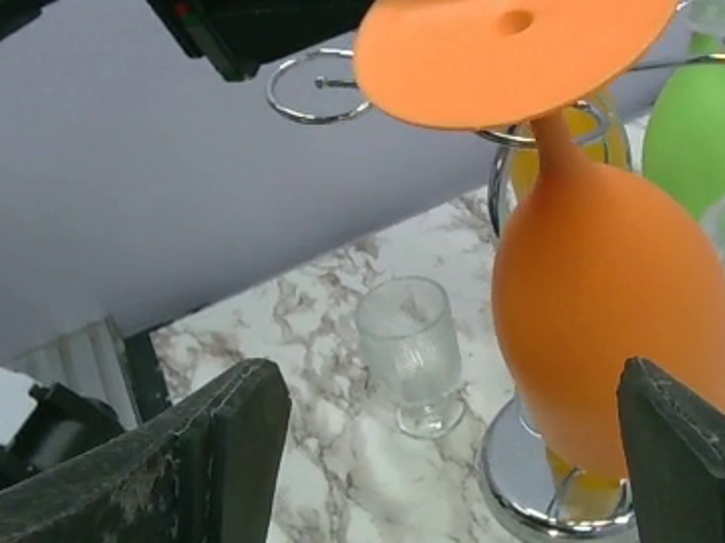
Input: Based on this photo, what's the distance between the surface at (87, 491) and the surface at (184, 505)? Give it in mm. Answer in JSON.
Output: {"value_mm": 15}
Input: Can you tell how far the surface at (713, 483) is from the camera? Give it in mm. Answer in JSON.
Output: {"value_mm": 82}
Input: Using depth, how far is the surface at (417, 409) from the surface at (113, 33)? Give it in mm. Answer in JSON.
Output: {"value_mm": 405}
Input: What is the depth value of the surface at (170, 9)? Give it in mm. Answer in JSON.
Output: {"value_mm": 231}
